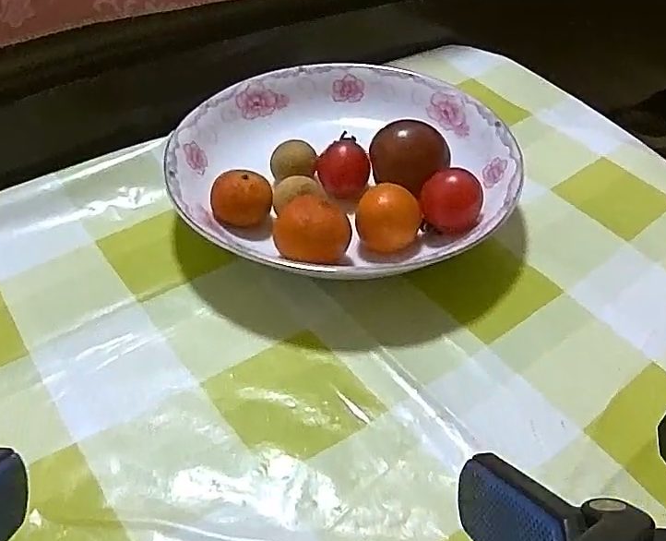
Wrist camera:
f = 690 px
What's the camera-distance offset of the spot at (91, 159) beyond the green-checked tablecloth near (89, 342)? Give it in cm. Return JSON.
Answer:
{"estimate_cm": 8.5}
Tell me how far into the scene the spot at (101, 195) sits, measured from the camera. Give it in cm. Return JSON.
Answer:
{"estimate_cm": 35.6}
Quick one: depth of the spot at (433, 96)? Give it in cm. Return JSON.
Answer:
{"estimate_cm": 38.7}
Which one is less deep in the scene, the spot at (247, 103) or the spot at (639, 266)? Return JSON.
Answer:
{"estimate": "spot at (639, 266)"}
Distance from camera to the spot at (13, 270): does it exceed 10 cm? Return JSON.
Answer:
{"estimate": true}
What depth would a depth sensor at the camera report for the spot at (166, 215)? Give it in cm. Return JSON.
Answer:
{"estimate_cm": 35.2}
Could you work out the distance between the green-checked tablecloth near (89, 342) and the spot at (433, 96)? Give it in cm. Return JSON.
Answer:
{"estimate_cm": 23.4}
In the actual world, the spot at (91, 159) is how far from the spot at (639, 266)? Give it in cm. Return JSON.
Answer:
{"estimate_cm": 30.1}
